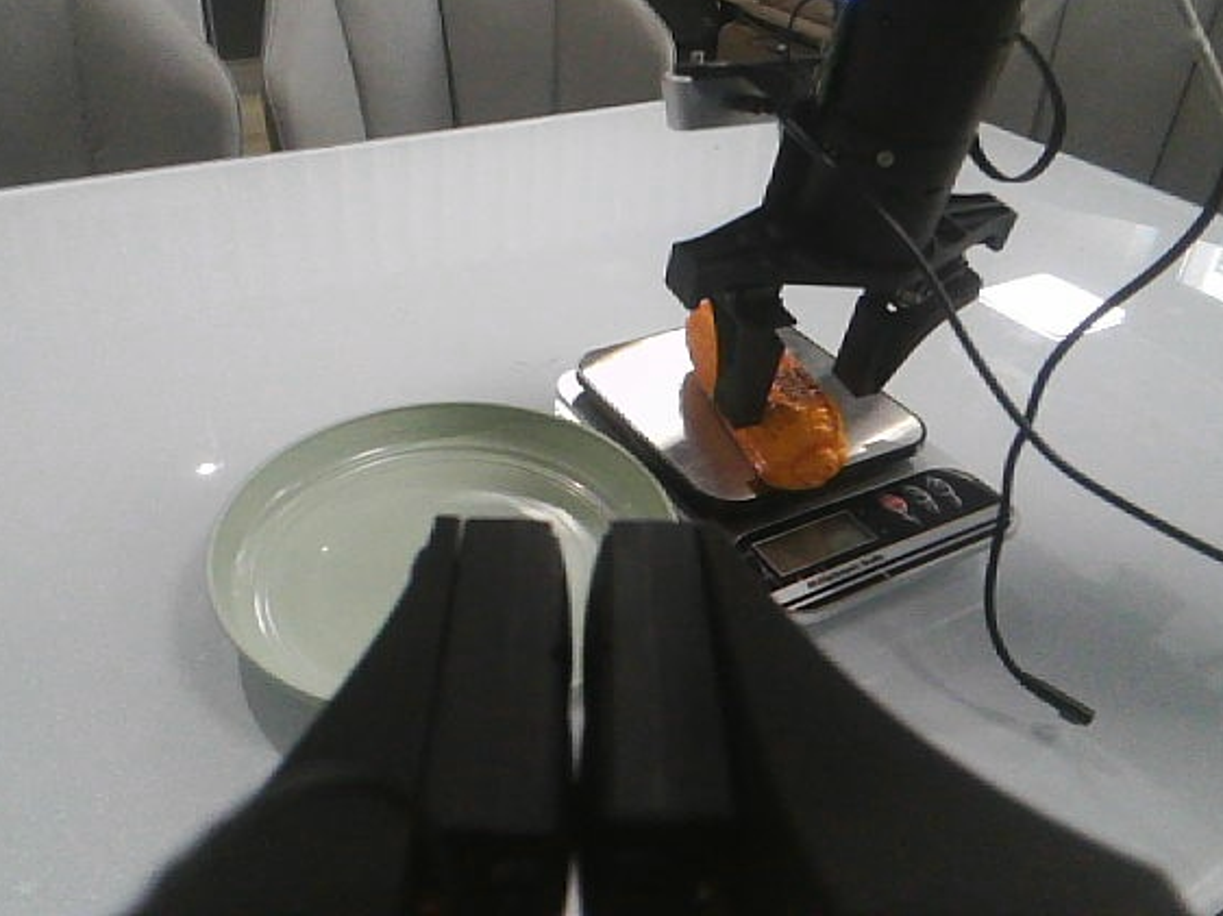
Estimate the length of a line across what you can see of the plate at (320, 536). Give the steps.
Physical size ≈ 19.5 cm
Edges: (211, 589), (656, 482)
Size in pixels = √((656 − 211)² + (589 − 482)²) = 458 px
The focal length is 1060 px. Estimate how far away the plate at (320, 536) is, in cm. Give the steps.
Depth = focal length × physical size ÷ size in pixels = 1060 × 19.5 ÷ 458 = 45.1 cm
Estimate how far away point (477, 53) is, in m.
1.268
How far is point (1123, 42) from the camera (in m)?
1.099
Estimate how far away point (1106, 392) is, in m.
0.635
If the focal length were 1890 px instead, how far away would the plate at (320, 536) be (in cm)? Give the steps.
Depth = focal length × physical size ÷ size in pixels = 1890 × 19.5 ÷ 458 = 80.5 cm
